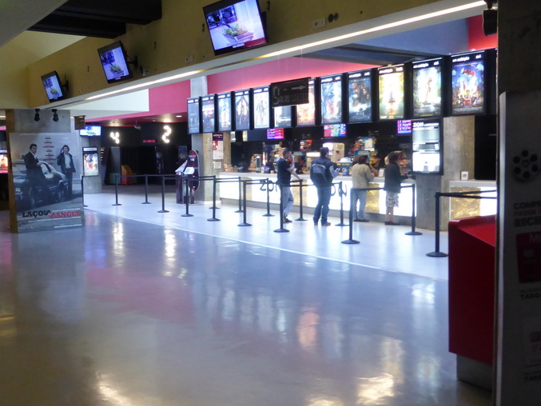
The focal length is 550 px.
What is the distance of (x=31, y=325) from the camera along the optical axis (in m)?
5.37

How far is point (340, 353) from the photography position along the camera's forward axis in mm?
4590

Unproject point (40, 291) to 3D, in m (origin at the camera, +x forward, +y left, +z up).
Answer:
(6.69, 2.86, -1.10)

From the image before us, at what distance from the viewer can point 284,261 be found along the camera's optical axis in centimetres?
820

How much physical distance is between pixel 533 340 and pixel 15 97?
38.3 ft

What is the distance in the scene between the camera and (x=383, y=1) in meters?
4.63

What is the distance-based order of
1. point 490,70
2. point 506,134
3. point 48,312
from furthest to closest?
1. point 490,70
2. point 48,312
3. point 506,134

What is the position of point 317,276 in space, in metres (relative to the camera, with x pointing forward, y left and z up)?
(7.20, -0.60, -0.95)

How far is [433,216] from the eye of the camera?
10.8 metres

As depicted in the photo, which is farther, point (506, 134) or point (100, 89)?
point (100, 89)

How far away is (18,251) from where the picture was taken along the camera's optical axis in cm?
957

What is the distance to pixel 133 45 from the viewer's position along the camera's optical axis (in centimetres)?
832

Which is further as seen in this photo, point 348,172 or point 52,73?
point 348,172

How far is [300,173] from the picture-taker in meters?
14.6

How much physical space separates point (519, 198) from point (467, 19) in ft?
28.4

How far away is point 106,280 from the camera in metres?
7.19

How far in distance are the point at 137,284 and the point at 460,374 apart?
416 cm

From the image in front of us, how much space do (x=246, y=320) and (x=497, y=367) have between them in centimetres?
276

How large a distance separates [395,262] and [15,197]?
820cm

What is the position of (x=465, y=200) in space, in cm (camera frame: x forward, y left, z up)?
(1013, -350, 6)

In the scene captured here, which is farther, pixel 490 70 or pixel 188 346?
pixel 490 70

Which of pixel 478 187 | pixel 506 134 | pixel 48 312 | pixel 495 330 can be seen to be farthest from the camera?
pixel 478 187

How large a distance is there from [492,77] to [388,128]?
196 inches
